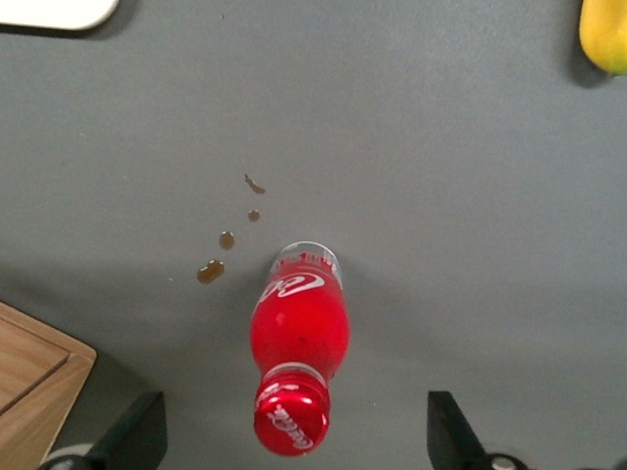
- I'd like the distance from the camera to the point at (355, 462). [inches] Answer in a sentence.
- The range from the camera to the point at (355, 462) is 14.6in.
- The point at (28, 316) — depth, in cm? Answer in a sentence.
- The distance between the lens and the point at (28, 316) is 33.7cm.
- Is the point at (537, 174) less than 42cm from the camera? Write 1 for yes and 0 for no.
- 1
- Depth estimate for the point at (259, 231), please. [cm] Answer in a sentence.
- The range from the camera to the point at (259, 231) is 32.9cm.
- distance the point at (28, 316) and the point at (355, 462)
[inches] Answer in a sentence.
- The vector from the point at (28, 316) to the point at (355, 462) has a length of 11.3in.
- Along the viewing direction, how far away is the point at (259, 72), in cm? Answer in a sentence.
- From where the picture was taken, the point at (259, 72) is about 30.7cm away.
